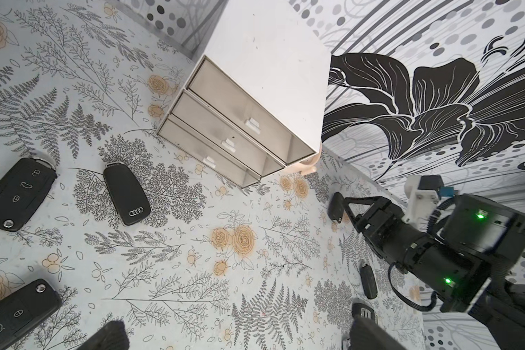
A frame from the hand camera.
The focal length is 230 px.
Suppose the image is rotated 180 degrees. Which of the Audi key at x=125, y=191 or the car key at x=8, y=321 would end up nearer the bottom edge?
the Audi key
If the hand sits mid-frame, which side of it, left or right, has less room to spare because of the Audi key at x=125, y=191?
left
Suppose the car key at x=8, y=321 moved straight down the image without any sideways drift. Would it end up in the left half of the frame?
yes
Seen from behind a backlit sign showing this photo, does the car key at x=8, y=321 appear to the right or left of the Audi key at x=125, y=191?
right
